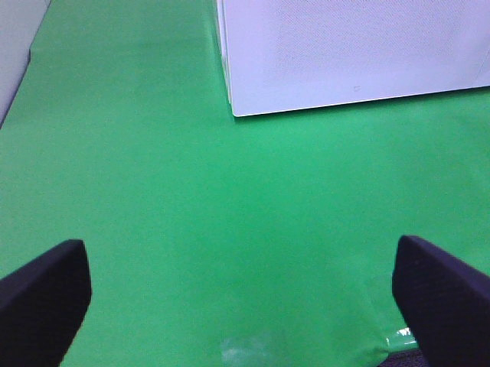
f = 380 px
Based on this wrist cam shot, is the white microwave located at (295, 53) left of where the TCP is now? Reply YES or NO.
NO

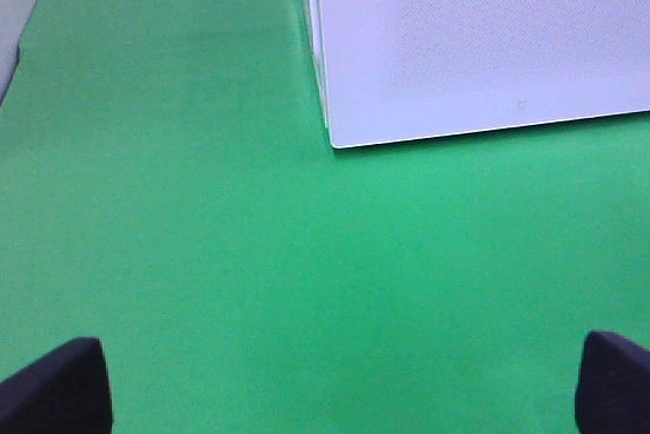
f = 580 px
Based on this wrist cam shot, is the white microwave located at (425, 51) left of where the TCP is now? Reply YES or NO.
NO

